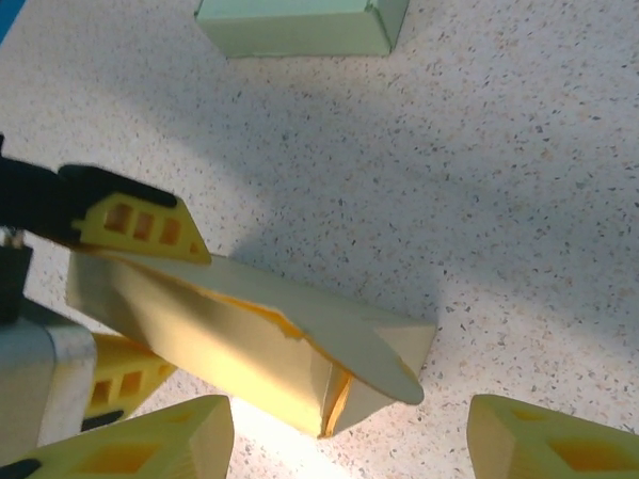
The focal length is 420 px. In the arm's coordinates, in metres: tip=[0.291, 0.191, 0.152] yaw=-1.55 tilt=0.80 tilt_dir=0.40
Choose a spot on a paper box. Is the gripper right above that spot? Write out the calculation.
Paper box: pixel (211, 309)
Spot straight below the gripper: (444, 392)
Error right in the image ≈ -0.060 m
Error up in the image ≈ 0.031 m
Image right, in the arm's axes = (cos(yaw), sin(yaw)) = (cos(-1.55), sin(-1.55)) = (0.021, -1.000)
Image up, in the arm's axes = (-sin(yaw), cos(yaw)) = (1.000, 0.021)
Move = error right · image right + error up · image up = -0.060 · (0.021, -1.000) + 0.031 · (1.000, 0.021) = (0.030, 0.061) m
Goal = tip + move = (0.291, 0.191) + (0.030, 0.061) = (0.321, 0.252) m
Distance to move = √(0.030² + 0.061²) = 0.068 m
Lined up (within 0.02 m)? 0.068 ≥ 0.02, so no
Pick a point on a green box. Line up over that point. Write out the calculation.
Green box: pixel (245, 27)
Spot straight below the gripper: (444, 392)
Error right in the image ≈ -0.116 m
Error up in the image ≈ 0.249 m
Image right, in the arm's axes = (cos(yaw), sin(yaw)) = (cos(-1.55), sin(-1.55)) = (0.021, -1.000)
Image up, in the arm's axes = (-sin(yaw), cos(yaw)) = (1.000, 0.021)
Move = error right · image right + error up · image up = -0.116 · (0.021, -1.000) + 0.249 · (1.000, 0.021) = (0.247, 0.121) m
Goal = tip + move = (0.291, 0.191) + (0.247, 0.121) = (0.538, 0.312) m
Distance to move = √(0.247² + 0.121²) = 0.275 m
Already lined up (within 0.02 m)? 0.275 ≥ 0.02, so no
